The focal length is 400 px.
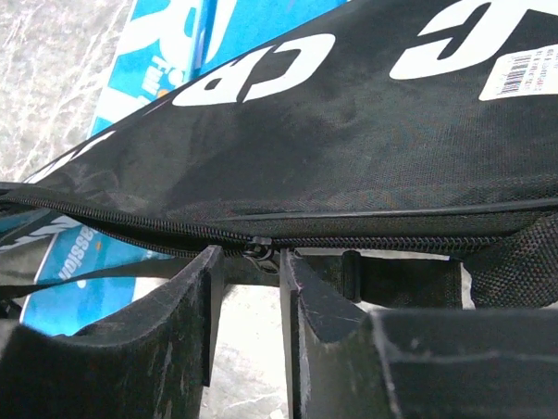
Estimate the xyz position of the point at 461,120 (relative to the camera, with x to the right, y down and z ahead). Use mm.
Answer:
(61, -30, 135)

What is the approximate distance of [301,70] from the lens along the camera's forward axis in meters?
0.200

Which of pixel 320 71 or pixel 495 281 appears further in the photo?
pixel 320 71

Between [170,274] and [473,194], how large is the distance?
252mm

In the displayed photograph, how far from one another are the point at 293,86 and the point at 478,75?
0.267ft

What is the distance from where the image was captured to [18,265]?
40.6 cm

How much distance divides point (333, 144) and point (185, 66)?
218 millimetres

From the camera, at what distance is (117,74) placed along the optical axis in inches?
14.01

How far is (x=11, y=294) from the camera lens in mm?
410

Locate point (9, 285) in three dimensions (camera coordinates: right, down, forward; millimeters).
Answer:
(-284, 80, 413)

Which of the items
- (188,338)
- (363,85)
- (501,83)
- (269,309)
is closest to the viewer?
(188,338)

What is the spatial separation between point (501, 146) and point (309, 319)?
0.084 m

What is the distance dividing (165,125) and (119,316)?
6.02 inches

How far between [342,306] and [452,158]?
0.067m

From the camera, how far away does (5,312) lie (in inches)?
16.40

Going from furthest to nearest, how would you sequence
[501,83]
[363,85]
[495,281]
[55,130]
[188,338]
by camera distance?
[55,130]
[363,85]
[501,83]
[495,281]
[188,338]

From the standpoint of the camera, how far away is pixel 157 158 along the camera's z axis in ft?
0.661

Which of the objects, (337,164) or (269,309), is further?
(269,309)

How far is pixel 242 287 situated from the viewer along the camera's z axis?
31.5 centimetres

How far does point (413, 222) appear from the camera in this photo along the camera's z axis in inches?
4.77

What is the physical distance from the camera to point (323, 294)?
96mm

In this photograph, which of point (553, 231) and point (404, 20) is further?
point (404, 20)

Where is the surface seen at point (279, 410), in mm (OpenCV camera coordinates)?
(0, 148, 297)
